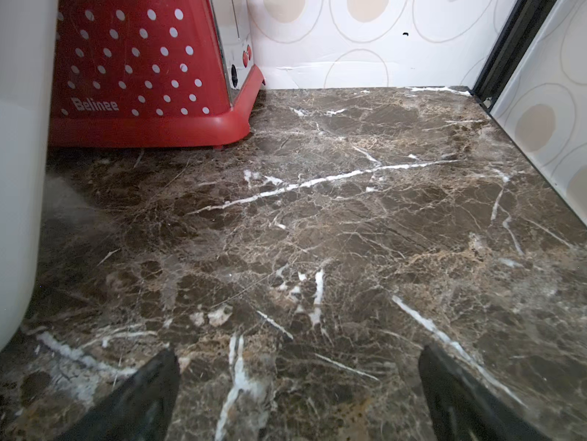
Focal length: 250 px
measured distance the surface at (426, 95) to the surface at (459, 75) - 9.7 cm.
measured distance the surface at (311, 57) to the surface at (529, 50) - 30.1 cm.
measured distance the surface at (101, 317) to the surface at (78, 230) - 9.0 cm.
